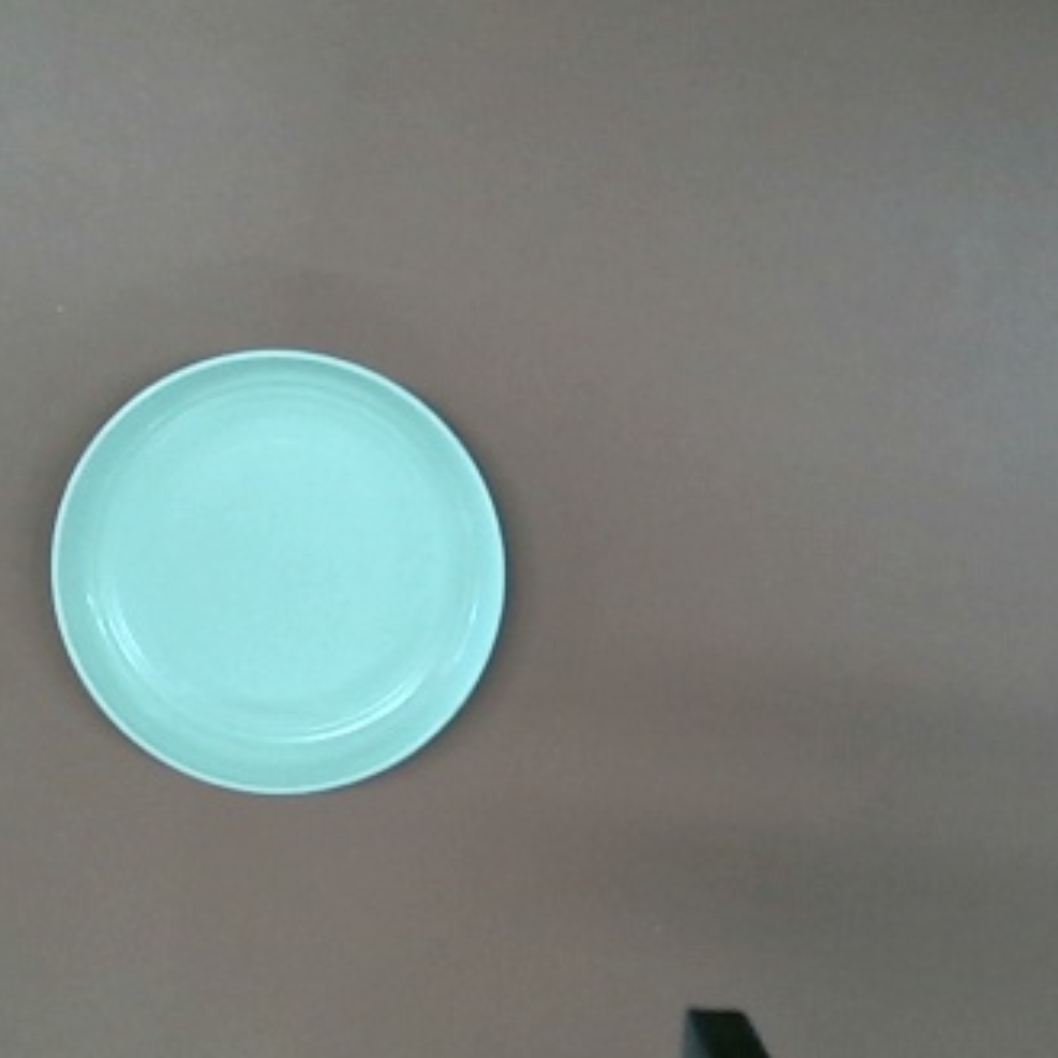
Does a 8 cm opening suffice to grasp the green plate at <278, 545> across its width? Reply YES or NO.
NO.
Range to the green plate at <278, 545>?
56.6 cm.
